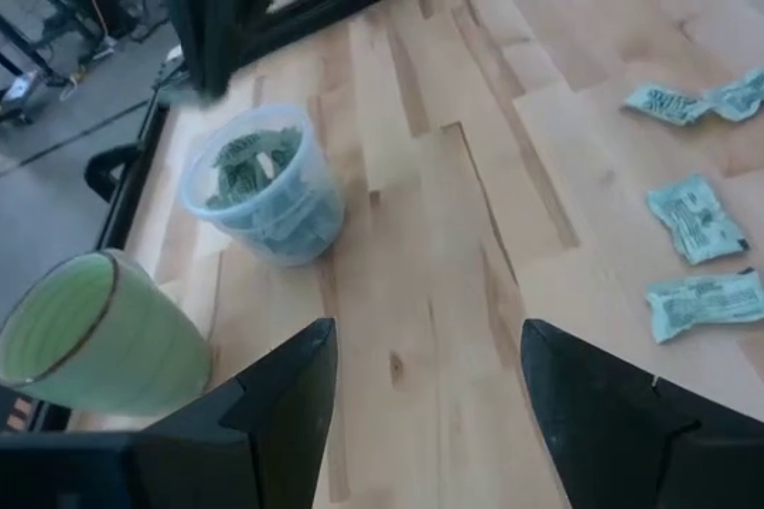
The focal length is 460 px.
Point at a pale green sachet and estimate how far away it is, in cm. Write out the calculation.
Location: (706, 299)
Opposite edges: (706, 276), (717, 323)
Apparent size = √((717 − 706)² + (323 − 276)²) = 48 px
Actual size ≈ 2.5 cm
Depth = focal length × actual size ÷ apparent size = 460 × 2.5 ÷ 48 = 24.0 cm
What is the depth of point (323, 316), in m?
0.32
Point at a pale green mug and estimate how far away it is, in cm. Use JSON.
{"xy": [99, 351], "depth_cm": 24.5}
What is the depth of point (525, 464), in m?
0.22
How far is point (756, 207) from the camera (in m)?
0.25
